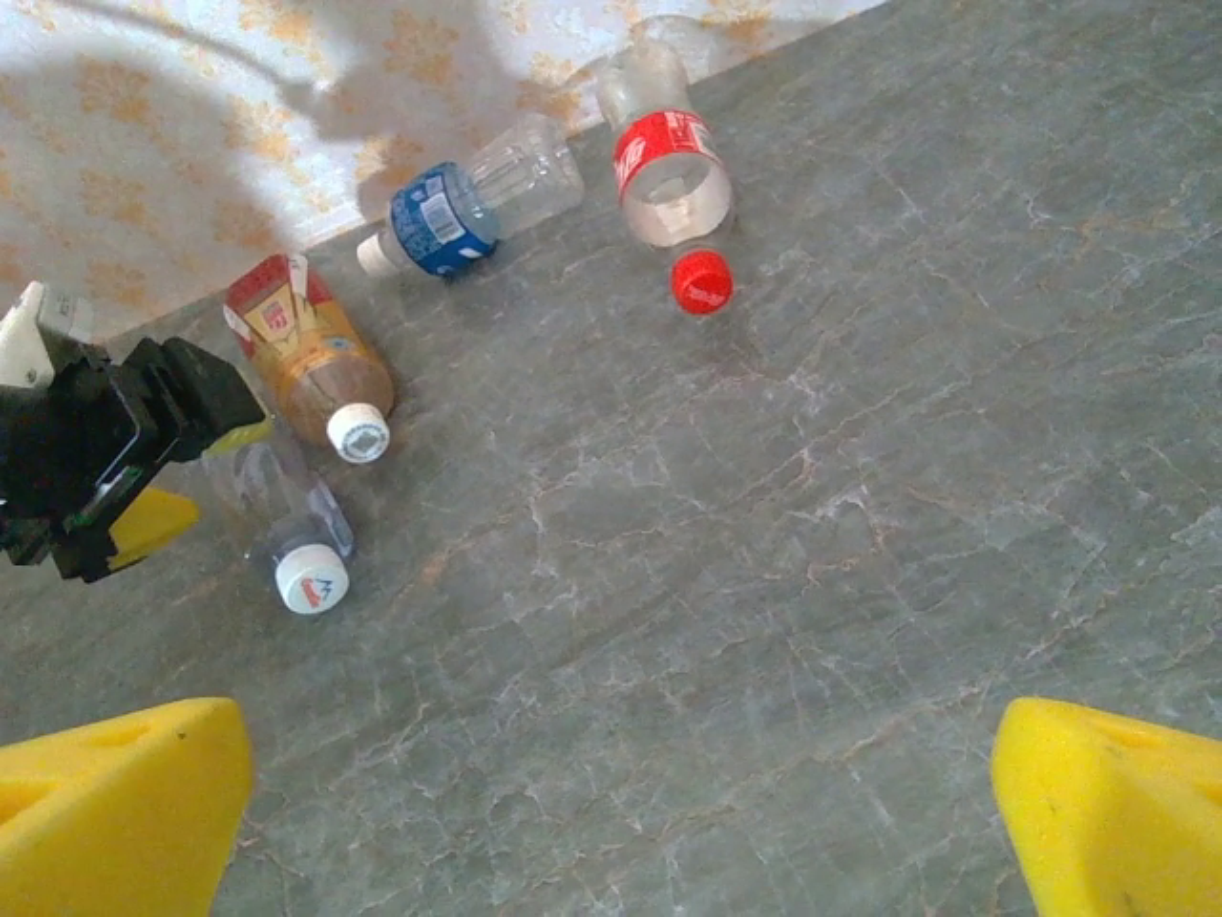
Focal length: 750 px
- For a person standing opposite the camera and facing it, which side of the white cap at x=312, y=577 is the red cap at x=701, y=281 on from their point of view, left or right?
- Left.
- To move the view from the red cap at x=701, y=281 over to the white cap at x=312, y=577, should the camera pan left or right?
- Left.
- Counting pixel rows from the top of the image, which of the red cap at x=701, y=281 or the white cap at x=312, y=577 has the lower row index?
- The red cap.
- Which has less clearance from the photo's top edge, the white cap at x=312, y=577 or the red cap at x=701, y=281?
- The red cap.
